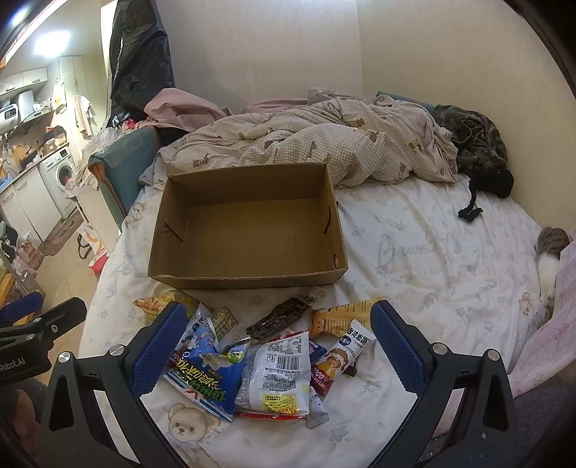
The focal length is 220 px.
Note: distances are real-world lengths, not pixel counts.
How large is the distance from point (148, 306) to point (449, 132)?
3.098ft

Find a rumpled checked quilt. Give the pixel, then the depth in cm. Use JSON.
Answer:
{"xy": [324, 144], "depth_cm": 53.0}

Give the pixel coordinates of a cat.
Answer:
[549, 256]

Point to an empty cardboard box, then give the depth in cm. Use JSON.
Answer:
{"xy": [248, 227], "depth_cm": 41.4}

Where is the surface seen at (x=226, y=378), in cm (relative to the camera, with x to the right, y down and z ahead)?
(-5.8, 15.3, 20.6)

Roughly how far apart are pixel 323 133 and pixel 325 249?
13.48 inches

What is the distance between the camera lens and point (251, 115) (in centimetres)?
76.1

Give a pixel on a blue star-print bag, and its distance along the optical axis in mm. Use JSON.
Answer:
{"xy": [207, 371], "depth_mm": 213}

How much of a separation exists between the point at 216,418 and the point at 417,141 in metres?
0.817

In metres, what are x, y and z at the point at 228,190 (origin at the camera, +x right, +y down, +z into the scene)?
(-0.094, -0.091, 0.401)

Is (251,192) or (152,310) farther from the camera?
(251,192)

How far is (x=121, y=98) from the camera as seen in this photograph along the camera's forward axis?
72.0 cm

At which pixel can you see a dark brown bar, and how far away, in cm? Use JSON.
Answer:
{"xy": [277, 319], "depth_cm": 29.8}

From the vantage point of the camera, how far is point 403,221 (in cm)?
44.6

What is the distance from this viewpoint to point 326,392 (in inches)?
8.54

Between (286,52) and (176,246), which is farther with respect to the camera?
(286,52)

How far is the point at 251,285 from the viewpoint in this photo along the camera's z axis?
326 mm

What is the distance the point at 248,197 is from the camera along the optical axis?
42.7 centimetres

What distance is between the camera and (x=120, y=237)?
526mm

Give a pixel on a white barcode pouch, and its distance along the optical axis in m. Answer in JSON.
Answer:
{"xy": [277, 374], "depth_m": 0.210}

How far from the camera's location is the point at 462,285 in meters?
0.283

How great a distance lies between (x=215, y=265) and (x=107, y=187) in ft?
1.546

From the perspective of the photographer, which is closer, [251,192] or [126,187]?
[251,192]
